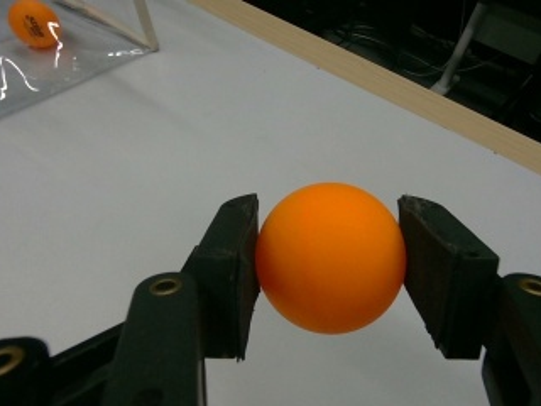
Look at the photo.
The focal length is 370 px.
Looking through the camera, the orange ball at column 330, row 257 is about 8 cm away.
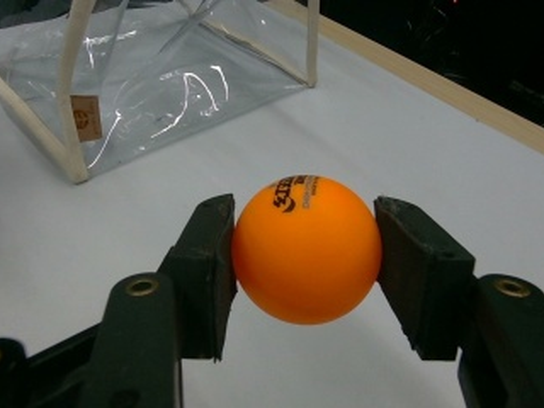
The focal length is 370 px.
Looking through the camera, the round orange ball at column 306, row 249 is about 7 cm away.
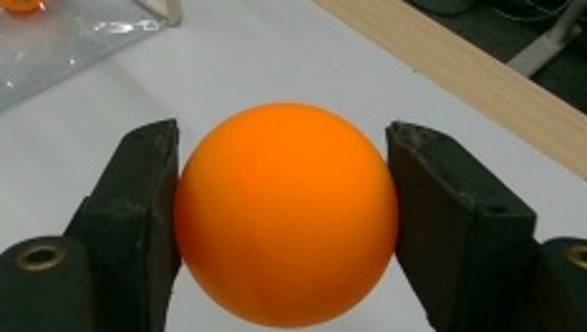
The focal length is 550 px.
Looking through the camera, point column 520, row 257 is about 8 cm away.
